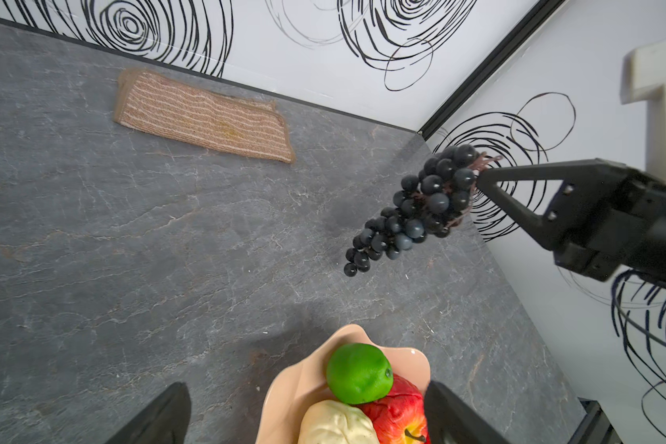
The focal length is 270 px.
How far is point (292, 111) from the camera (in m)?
0.53
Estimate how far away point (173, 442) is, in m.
0.08
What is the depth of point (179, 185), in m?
0.34
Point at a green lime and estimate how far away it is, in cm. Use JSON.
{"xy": [359, 372], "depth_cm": 23.1}
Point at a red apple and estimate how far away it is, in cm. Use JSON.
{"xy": [396, 412], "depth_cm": 23.9}
